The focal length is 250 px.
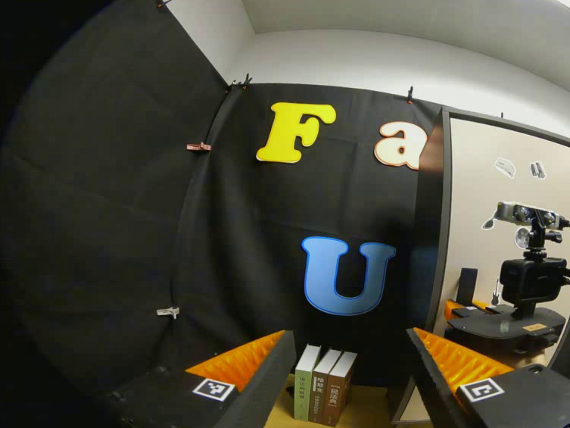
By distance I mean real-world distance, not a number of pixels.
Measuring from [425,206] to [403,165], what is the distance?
0.385 meters

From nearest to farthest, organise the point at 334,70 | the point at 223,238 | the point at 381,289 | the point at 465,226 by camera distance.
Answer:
the point at 465,226, the point at 381,289, the point at 223,238, the point at 334,70

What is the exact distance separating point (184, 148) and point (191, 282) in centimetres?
56.1

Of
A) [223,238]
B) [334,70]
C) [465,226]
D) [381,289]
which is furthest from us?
[334,70]

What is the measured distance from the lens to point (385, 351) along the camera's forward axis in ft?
2.353

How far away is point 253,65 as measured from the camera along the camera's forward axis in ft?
3.740

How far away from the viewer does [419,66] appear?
959mm

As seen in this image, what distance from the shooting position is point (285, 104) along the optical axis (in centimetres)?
97.9

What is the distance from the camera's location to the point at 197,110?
862 mm

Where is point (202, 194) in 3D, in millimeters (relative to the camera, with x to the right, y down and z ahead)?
(-328, -86, 914)

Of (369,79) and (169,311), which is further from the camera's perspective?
(369,79)

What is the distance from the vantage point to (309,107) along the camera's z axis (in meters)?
0.960

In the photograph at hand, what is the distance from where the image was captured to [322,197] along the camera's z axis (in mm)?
875

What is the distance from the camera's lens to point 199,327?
823 millimetres

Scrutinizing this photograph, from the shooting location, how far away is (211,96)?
92.3cm

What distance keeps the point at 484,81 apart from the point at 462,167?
3.846ft

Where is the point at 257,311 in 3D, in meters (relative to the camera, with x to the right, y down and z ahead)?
(-0.119, 0.401, 0.829)

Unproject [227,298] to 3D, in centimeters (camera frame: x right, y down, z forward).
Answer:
(-23.1, 34.7, 84.7)

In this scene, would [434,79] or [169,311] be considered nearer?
[169,311]

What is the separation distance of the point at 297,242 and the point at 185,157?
0.564m

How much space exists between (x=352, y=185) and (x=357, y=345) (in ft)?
2.242

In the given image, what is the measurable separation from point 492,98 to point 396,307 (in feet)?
4.313
